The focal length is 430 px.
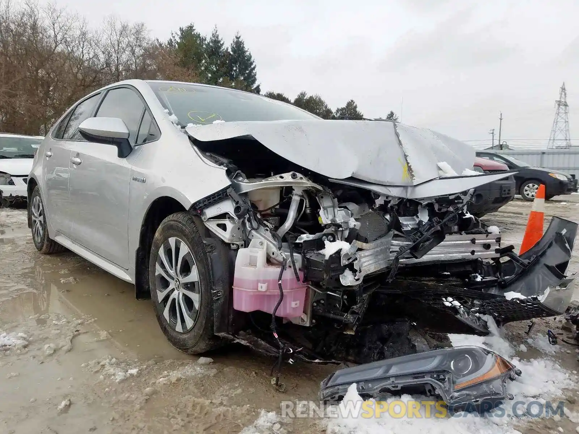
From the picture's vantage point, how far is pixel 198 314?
2.31 m

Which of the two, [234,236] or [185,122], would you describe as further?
[185,122]

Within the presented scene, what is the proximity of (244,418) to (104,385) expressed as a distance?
2.63 feet

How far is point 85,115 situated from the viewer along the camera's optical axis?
3.92m

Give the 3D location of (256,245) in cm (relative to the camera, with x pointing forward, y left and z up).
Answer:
(210, 16, -14)

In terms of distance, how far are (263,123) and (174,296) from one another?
111cm

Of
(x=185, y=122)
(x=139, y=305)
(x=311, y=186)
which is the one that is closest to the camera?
(x=311, y=186)

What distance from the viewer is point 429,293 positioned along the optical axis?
2.39 metres

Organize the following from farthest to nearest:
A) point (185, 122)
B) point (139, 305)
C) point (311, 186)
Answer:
point (139, 305) > point (185, 122) > point (311, 186)

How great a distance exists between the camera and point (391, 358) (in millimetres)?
2164

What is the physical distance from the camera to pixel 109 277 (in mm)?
4078

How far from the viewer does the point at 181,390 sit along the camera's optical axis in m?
2.13

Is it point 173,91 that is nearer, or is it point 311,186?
point 311,186

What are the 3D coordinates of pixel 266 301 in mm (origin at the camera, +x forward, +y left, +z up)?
(2078, 114, -409)

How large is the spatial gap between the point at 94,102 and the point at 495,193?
3.38 meters

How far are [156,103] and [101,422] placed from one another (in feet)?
6.35

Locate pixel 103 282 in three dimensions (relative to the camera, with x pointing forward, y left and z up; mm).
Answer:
(3926, 1712, -604)

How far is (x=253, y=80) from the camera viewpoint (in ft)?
130

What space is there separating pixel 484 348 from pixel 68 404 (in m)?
1.99

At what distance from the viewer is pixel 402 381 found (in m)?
1.84

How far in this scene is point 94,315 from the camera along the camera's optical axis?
10.4 feet

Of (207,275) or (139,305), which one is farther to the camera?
(139,305)

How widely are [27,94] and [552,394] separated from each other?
22935mm
